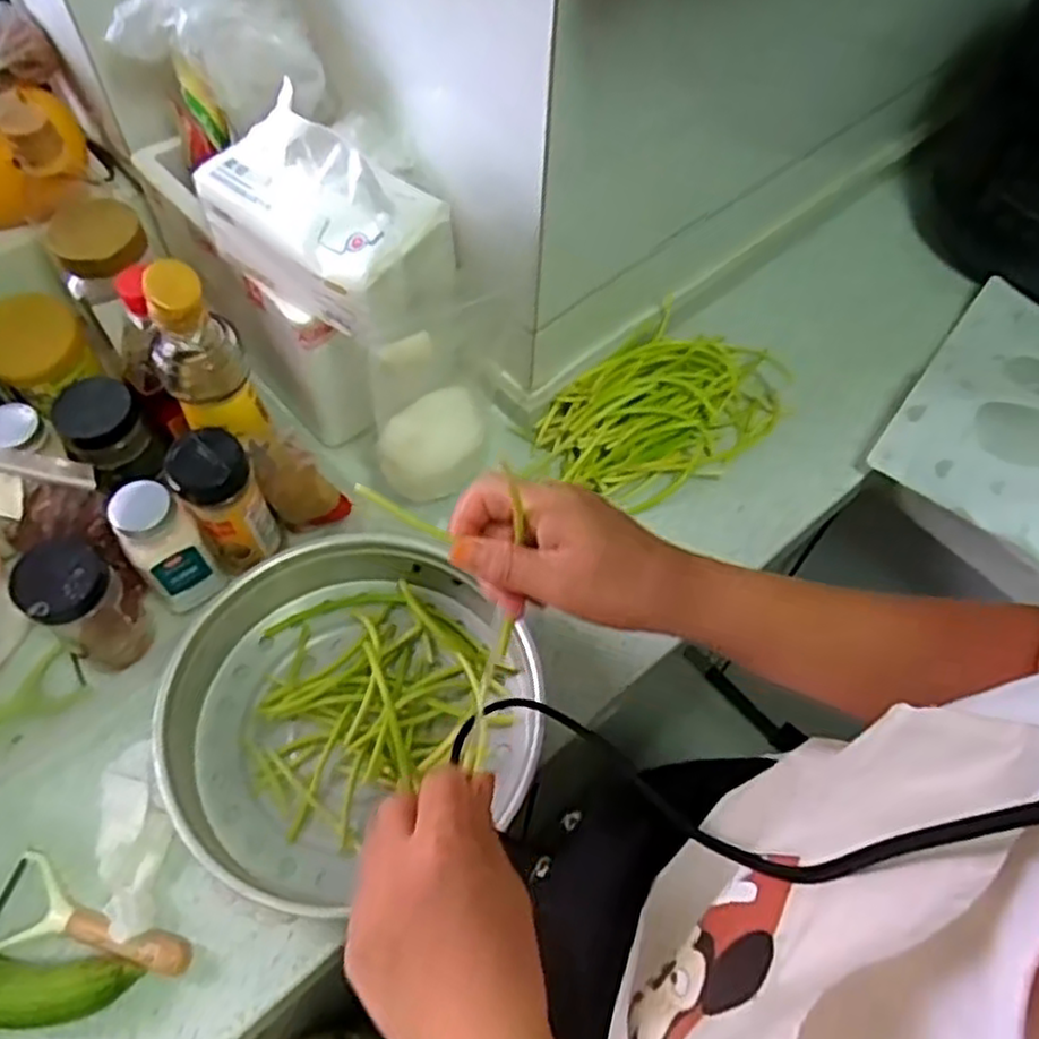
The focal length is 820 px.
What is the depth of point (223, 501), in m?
0.590
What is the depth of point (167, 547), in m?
0.588
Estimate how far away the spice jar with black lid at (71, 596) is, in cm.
59.0
